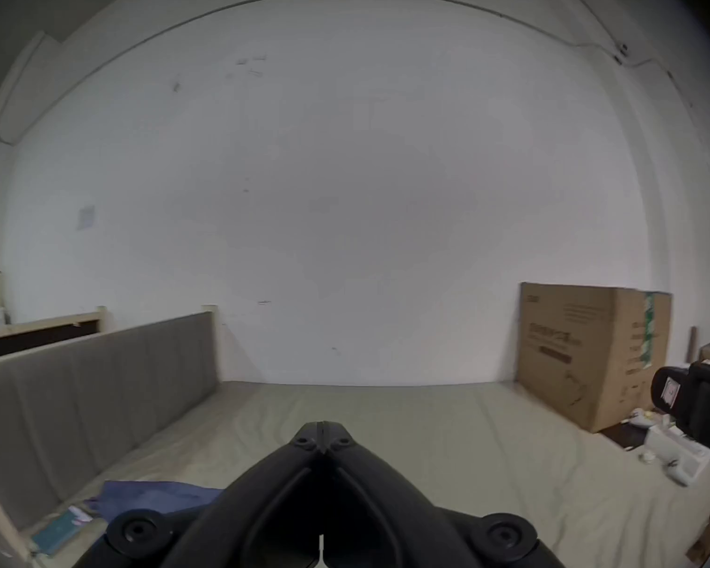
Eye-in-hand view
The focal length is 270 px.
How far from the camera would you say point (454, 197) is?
The camera is 118.3 cm from point (454, 197).
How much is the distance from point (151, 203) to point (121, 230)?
They're about 28.0 cm apart.
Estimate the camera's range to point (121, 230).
114.3 cm or so.
